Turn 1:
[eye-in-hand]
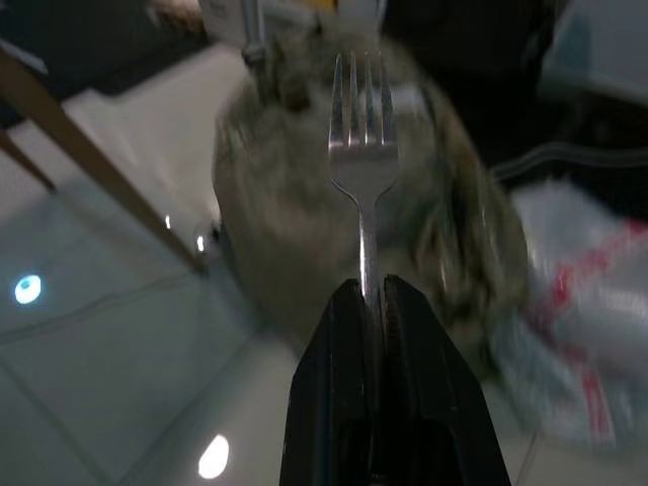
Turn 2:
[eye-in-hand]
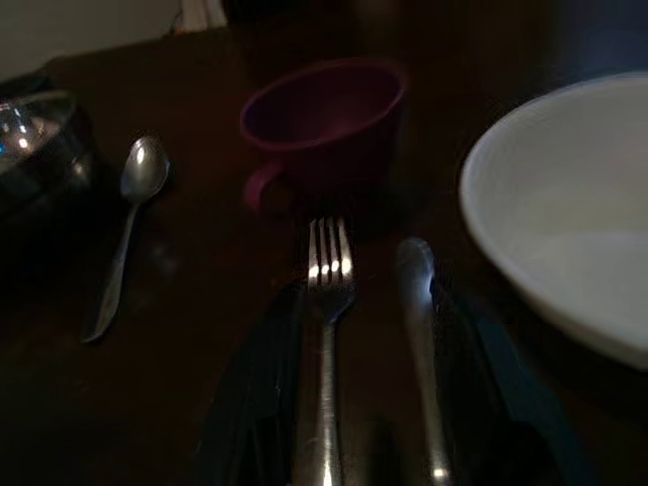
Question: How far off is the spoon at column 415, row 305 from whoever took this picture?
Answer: The spoon at column 415, row 305 appears at a camera distance of 7.3 inches.

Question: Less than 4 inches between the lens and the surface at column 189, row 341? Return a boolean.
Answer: False

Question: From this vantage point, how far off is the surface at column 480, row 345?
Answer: The camera depth at the surface at column 480, row 345 is 3.0 inches.

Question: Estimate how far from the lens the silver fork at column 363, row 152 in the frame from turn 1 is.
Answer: From where the picture was taken, the silver fork at column 363, row 152 in the frame from turn 1 is about 5.4 inches away.

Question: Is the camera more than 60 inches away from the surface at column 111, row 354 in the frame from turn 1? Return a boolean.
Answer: False

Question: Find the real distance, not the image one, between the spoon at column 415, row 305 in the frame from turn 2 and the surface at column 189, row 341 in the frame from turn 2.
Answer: The spoon at column 415, row 305 in the frame from turn 2 and the surface at column 189, row 341 in the frame from turn 2 sit about 4.4 inches from each other.

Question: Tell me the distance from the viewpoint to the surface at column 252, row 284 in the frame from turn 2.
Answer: Measured from the camera, the surface at column 252, row 284 in the frame from turn 2 is 8.8 inches away.

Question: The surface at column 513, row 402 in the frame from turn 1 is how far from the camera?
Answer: The camera is separated from the surface at column 513, row 402 in the frame from turn 1 by 31.6 inches.

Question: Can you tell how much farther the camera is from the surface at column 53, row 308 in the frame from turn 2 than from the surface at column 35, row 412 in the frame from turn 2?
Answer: How much farther the surface at column 53, row 308 in the frame from turn 2 is than the surface at column 35, row 412 in the frame from turn 2 from the camera: 1.8 inches.

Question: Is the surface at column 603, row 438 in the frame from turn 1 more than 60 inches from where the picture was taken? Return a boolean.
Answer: False

